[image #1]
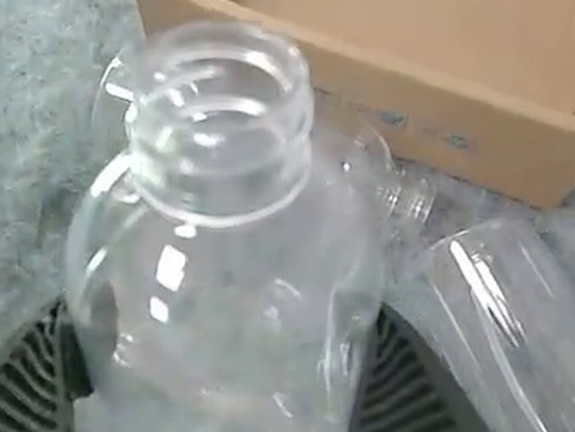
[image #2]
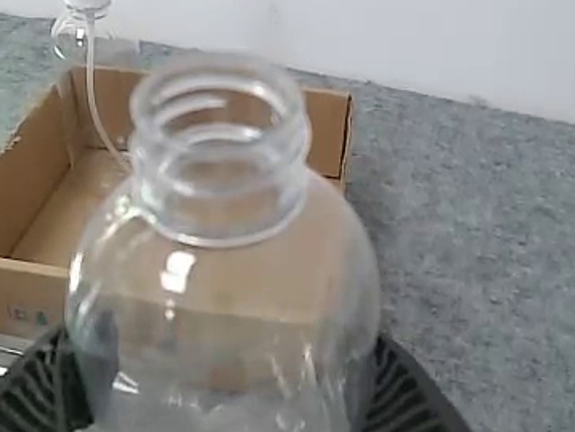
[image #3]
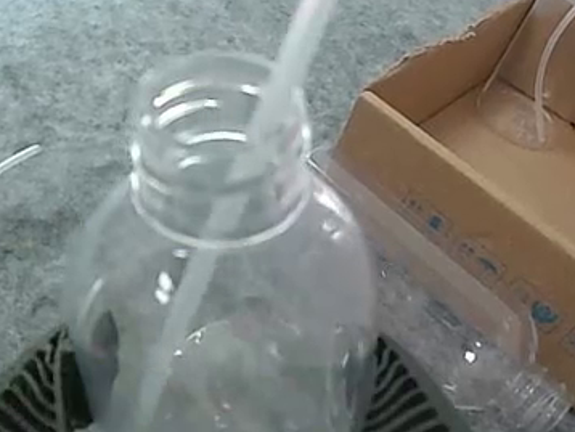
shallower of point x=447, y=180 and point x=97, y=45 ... Point x=447, y=180.
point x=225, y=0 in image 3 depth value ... 33.3 cm.
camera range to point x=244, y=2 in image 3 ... 33.6 cm.
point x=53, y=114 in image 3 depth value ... 26.3 cm.
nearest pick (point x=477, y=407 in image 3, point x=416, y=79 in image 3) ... Point x=477, y=407 in image 3.
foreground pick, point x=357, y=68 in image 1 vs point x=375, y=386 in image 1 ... Point x=375, y=386 in image 1.
